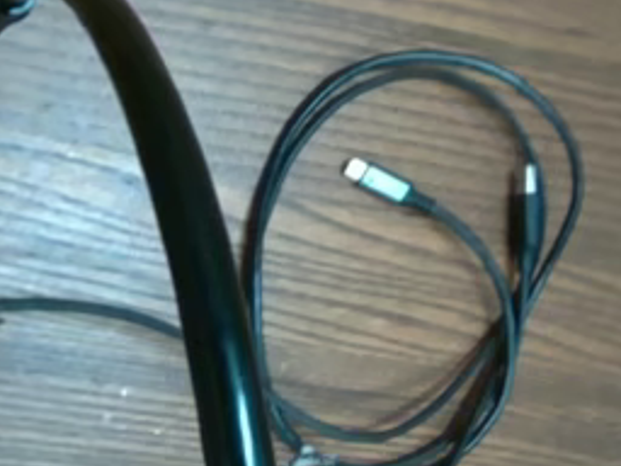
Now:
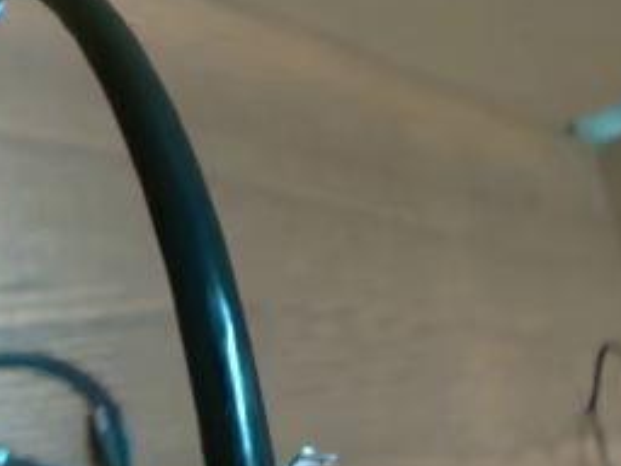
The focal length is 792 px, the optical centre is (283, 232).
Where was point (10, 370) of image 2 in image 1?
[441, 85]
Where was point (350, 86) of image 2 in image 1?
out of view
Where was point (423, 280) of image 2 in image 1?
out of view
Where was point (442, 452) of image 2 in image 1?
out of view
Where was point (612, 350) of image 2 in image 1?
out of view
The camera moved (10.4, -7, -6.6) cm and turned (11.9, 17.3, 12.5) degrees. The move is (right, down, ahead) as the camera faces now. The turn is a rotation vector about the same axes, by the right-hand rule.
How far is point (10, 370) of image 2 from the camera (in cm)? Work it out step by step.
In image 1: (441, 85)
Lens distortion: small
Without the rotation = (441, 85) rotated by (-11.9, -17.3, -12.5) degrees = (183, 248)
Shift in x = 183 − 10 = 173 px
Pixels from centre = 183 − 283 = -100 px
Depth = (focal length × move right − pixels from centre × move ahead) / shift = (792 × 10.4 − (-100) × (-6.6)) / 173 = (8236.8 − 660) / 173 = 7576.8 / 173 = 43.8 cm
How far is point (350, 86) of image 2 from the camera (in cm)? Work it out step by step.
In image 1: out of view, so can't triangulate
Depth ≈ 72.2 cm
